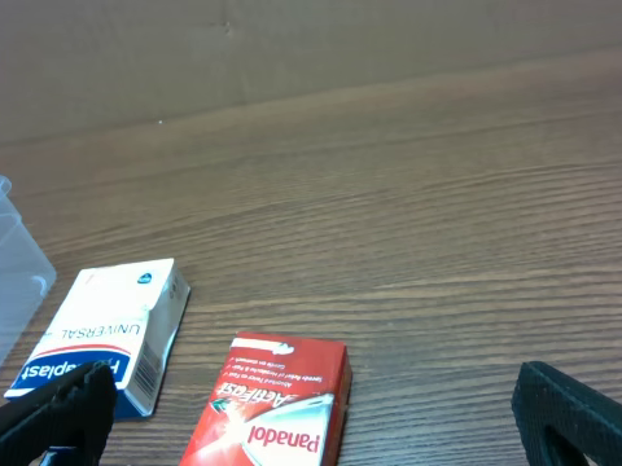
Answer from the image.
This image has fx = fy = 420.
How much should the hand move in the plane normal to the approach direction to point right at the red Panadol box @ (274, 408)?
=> Left: 18 mm; down: 97 mm
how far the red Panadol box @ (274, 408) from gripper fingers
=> About 128 mm
